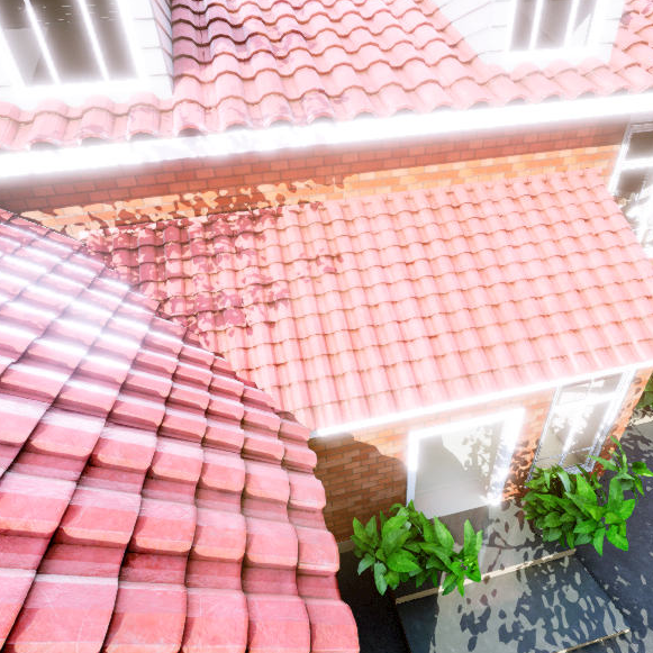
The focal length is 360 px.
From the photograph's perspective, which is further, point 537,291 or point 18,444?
point 537,291

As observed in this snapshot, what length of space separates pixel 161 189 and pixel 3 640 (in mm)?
4671

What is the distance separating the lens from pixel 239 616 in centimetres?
209

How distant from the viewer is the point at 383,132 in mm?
4506

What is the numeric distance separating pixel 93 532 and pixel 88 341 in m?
1.89

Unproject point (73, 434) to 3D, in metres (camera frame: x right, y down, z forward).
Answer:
(-1.78, 0.76, 2.49)

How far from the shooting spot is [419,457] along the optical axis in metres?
7.28

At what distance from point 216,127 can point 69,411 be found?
3.30 m

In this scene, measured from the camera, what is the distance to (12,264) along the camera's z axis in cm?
369

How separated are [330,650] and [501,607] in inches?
169

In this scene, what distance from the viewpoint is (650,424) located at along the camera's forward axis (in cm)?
802

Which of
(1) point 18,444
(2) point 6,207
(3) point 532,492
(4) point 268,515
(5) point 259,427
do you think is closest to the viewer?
(1) point 18,444

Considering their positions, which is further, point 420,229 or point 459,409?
point 420,229

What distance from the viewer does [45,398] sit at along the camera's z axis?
2681 millimetres

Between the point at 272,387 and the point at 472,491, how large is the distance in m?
4.64

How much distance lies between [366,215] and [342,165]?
76 cm

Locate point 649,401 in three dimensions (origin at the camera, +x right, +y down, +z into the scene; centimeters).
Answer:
(634, 149, 706)

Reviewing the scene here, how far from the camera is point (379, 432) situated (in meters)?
4.85

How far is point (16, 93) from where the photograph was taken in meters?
4.10

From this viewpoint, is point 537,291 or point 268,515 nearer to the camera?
point 268,515

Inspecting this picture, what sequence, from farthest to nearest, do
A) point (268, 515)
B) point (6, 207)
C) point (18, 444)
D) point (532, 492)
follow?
1. point (532, 492)
2. point (6, 207)
3. point (268, 515)
4. point (18, 444)

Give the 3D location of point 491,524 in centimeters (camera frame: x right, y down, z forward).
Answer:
(279, 335, 598)

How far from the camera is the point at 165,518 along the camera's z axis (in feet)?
7.71
